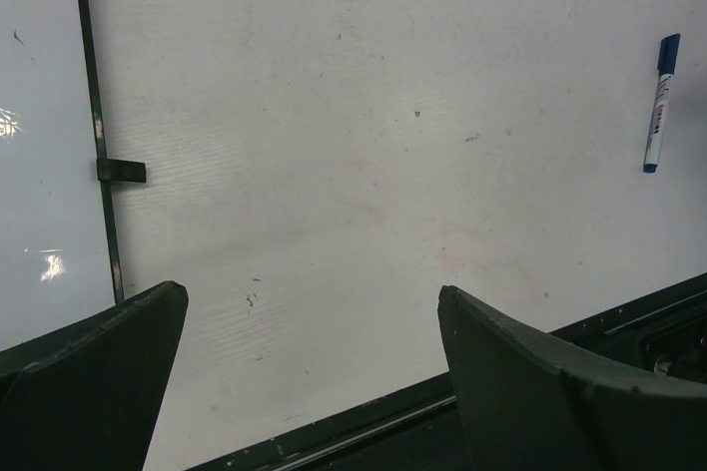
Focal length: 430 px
The approach-axis offset between the TCP and the glossy white whiteboard seen at [7, 276] is 0.070 m.
With respect to the gripper tips, the lateral displacement of the glossy white whiteboard seen at [7, 276] is 0.194 m to the left.
